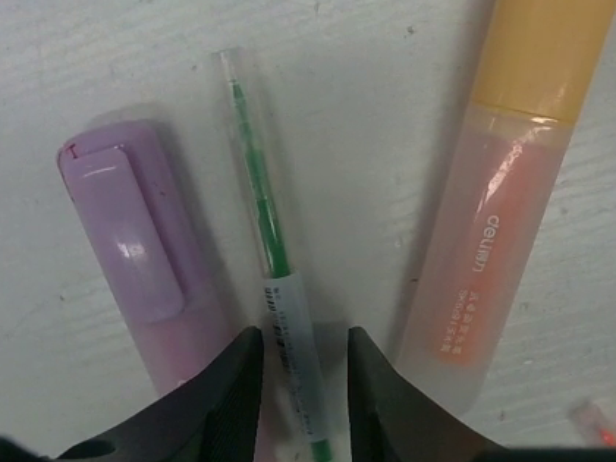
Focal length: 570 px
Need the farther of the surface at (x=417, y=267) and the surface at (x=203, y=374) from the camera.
surface at (x=417, y=267)
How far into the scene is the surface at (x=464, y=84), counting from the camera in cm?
13.4
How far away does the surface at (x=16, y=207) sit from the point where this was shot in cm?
14.4
